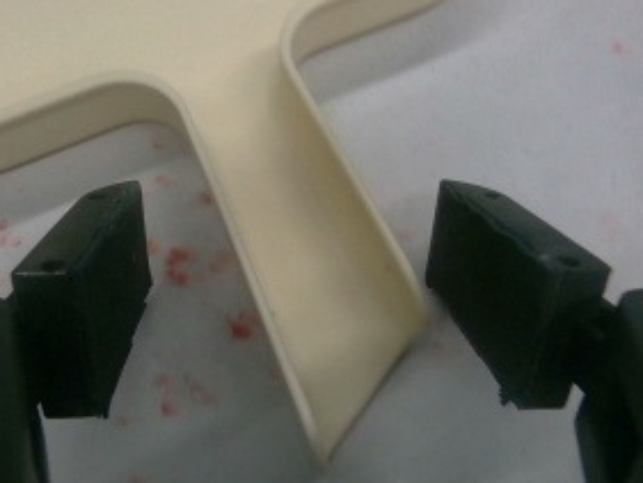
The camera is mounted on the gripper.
Report the depth value at the spot at pixel x=399, y=138.
Answer:
It's 12.1 cm away.
Depth estimate for the spot at pixel x=390, y=44, please.
Answer:
Its depth is about 13.0 cm.
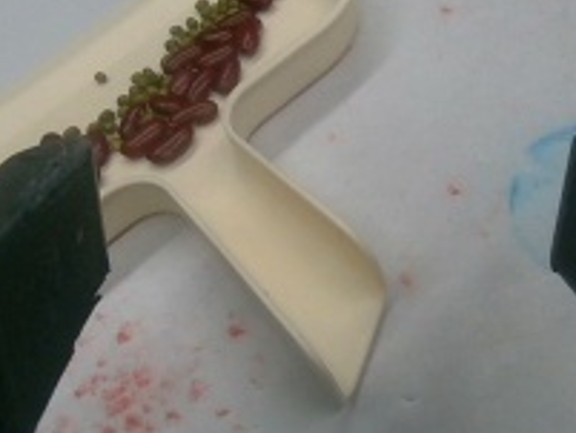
Report the depth value at the cream dustpan @ x=265, y=199.
Answer:
It's 18.4 cm away.
Depth estimate for the spot at pixel x=30, y=196, please.
Answer:
Its depth is about 8.4 cm.
